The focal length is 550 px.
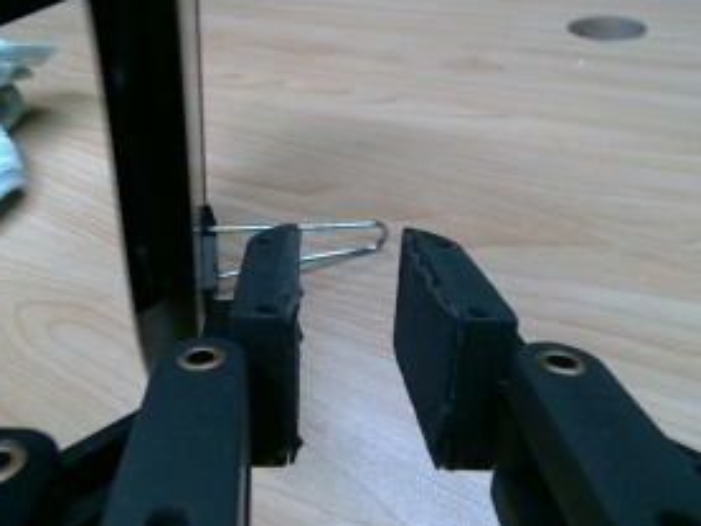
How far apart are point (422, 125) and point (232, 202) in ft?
0.377

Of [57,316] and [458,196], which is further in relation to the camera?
[458,196]

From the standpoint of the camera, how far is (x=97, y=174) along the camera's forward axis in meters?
0.291

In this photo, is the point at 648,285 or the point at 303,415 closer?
the point at 303,415

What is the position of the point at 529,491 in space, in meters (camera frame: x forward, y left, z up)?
(0.070, -0.022, -0.028)

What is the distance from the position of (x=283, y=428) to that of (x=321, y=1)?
1.625 ft

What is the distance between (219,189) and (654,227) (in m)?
0.192

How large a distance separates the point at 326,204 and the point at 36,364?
0.448 feet

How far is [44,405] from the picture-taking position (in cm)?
17.8

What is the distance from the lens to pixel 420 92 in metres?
0.337

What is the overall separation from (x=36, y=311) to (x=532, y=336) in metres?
0.188

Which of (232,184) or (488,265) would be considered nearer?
(488,265)

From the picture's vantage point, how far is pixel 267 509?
0.149 meters

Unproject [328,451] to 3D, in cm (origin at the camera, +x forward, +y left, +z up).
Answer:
(16.2, 0.7, -5.5)

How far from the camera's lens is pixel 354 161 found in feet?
0.929

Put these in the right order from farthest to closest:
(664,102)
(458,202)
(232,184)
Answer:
(664,102) > (232,184) > (458,202)

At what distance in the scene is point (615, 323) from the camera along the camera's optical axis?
0.193 m

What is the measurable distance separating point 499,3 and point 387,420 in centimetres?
39.7

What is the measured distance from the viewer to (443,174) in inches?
10.56

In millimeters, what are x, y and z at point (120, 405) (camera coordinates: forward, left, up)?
(176, 76, -47)

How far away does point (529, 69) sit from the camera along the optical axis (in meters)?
0.350

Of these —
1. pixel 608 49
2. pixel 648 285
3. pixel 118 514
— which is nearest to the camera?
pixel 118 514

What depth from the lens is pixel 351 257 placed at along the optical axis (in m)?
0.226
